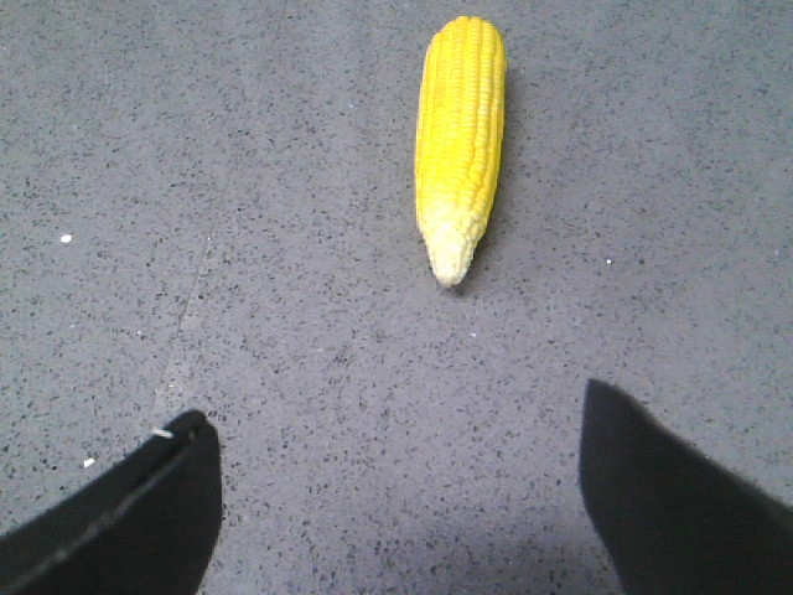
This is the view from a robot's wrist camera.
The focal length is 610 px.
Horizontal and vertical move so the jaws point at the corn near column 461, row 102?
[A] right: 1.3 inches / down: 1.8 inches [B] right: 1.3 inches / up: 1.8 inches [C] left: 1.3 inches / down: 1.8 inches [D] left: 1.3 inches / up: 1.8 inches
B
